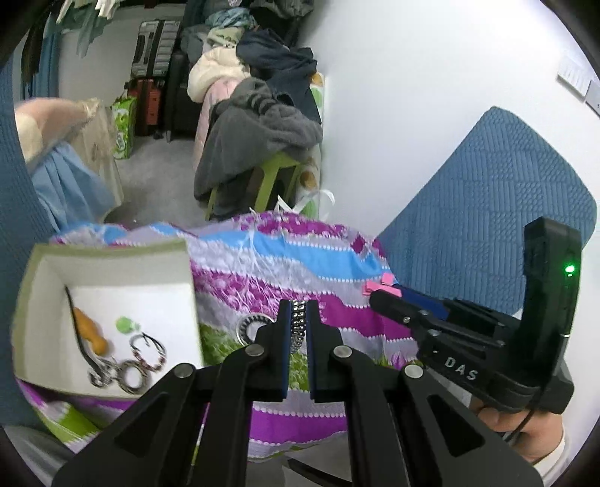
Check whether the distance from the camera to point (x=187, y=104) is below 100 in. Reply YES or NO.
YES
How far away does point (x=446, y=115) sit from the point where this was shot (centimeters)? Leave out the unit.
40.6
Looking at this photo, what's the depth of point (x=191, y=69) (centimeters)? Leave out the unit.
88.2
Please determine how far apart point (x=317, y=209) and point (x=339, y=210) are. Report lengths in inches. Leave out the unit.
3.8
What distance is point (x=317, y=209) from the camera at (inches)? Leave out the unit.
31.3
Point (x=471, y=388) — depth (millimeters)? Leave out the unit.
72
